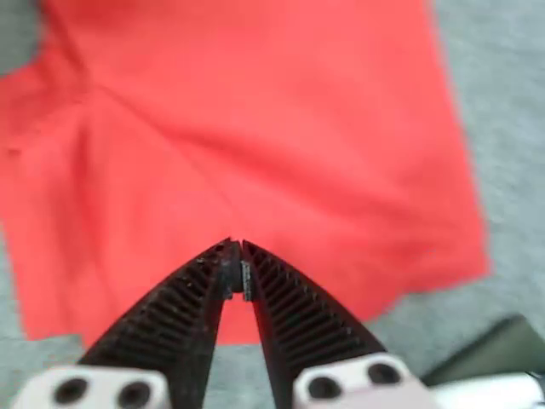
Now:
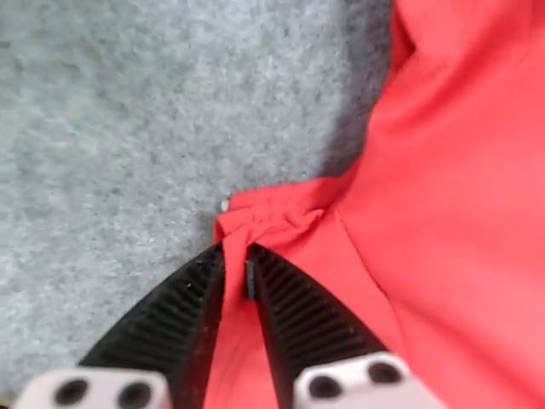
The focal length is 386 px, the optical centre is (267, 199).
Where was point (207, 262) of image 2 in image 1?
on the gripper
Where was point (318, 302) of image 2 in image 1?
on the gripper
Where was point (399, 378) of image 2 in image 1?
on the gripper
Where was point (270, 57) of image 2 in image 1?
out of view
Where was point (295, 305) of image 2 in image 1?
on the gripper
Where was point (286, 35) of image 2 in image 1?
out of view
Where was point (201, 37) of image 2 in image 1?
out of view
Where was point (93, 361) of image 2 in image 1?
on the gripper
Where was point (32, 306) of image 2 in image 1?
out of view
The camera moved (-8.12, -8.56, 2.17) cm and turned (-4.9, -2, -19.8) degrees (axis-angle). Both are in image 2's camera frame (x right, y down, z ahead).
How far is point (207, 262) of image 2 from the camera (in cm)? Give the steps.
In image 1: it moves with the camera, so can't triangulate
Depth by eye ≈ 11.7 cm
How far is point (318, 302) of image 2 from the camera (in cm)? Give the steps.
In image 1: it moves with the camera, so can't triangulate
Depth by eye ≈ 10.0 cm
